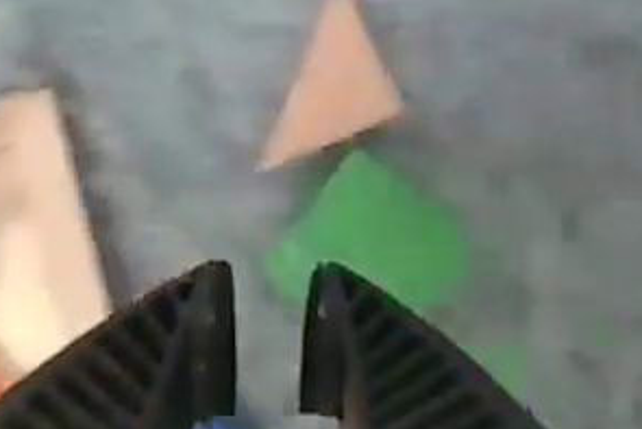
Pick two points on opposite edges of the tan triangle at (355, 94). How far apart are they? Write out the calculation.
Physical span ≈ 2.6 cm
Edge pixels: (297, 71), (403, 113)
Apparent span = sqrt((403 - 297)^2 + (113 - 71)^2) = 114 px
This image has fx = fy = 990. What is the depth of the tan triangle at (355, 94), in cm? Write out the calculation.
Depth = focal length * physical span / apparent span = 990 * 2.6 / 114 = 22.6 cm
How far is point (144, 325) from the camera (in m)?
0.116
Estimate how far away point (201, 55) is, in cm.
23.1
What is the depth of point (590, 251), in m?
0.241
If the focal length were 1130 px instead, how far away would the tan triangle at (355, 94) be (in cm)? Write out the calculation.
Depth = focal length * physical span / apparent span = 1130 * 2.6 / 114 = 25.8 cm
